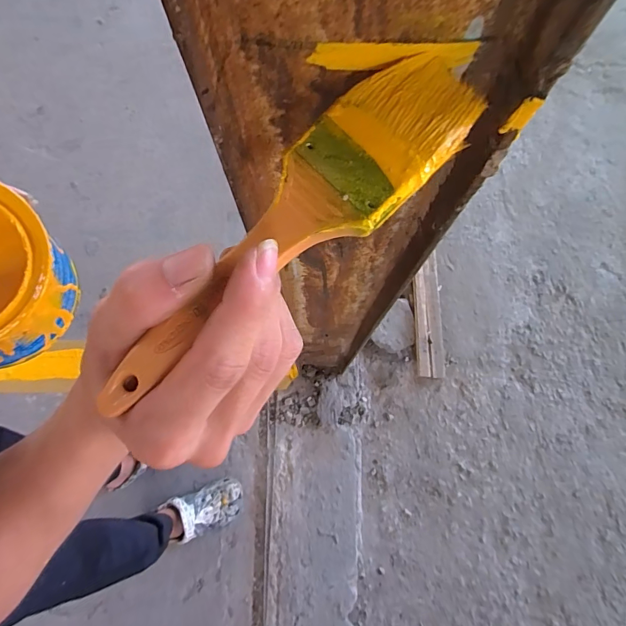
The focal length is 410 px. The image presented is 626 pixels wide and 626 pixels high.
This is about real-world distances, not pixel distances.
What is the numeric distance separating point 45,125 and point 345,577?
5.436 feet

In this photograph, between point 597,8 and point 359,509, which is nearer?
point 597,8

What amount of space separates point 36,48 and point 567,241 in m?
1.97

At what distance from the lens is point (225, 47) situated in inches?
5.83

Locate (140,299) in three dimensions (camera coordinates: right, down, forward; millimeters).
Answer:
(-59, -5, 139)

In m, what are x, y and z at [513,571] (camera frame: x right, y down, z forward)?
(0.523, 0.677, 1.064)

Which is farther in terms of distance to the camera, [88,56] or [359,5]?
[88,56]

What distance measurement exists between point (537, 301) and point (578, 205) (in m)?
0.37

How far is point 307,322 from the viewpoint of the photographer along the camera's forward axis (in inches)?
24.67

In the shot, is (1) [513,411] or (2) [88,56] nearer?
(1) [513,411]

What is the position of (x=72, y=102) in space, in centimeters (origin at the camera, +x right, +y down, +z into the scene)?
(-81.9, -71.9, 138.8)

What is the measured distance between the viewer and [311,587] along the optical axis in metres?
1.03

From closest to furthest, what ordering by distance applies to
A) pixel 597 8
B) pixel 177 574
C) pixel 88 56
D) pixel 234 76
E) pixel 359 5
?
1. pixel 597 8
2. pixel 359 5
3. pixel 234 76
4. pixel 177 574
5. pixel 88 56

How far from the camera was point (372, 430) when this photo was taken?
1.15 m

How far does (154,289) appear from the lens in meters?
0.14

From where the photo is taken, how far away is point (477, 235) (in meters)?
1.30

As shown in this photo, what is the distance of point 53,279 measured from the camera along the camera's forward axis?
243mm

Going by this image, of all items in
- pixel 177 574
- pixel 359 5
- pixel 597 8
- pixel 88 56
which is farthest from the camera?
pixel 88 56

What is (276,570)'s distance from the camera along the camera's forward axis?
1.03 m

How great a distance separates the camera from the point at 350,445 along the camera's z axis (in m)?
1.12

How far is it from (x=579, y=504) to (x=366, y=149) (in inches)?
51.76

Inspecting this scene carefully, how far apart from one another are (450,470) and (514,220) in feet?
2.64

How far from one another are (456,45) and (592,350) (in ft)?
4.30
